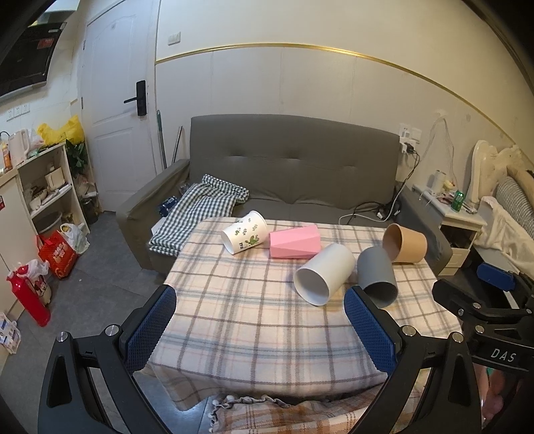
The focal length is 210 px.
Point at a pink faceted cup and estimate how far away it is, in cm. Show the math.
Position in the image: (294, 241)
Edge pixels: (269, 248), (320, 240)
Span in pixels = √((320 − 269)² + (248 − 240)²) = 52 px
Actual span ≈ 9.8 cm
Distance from the camera = focal length × actual span ÷ span in pixels = 210 × 9.8 ÷ 52 = 39.6 cm
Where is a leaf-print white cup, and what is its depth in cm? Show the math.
Position in the image: (244, 232)
Edge pixels: (236, 221), (253, 247)
Span in pixels = √((253 − 236)² + (247 − 221)²) = 31 px
Actual span ≈ 6.2 cm
Distance from the camera = focal length × actual span ÷ span in pixels = 210 × 6.2 ÷ 31 = 42.0 cm
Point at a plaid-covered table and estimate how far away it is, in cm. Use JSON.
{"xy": [253, 320], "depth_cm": 29.3}
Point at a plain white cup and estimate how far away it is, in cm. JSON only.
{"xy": [324, 273], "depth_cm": 28.9}
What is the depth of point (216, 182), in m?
1.064
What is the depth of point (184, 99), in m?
1.003
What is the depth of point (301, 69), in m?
0.829
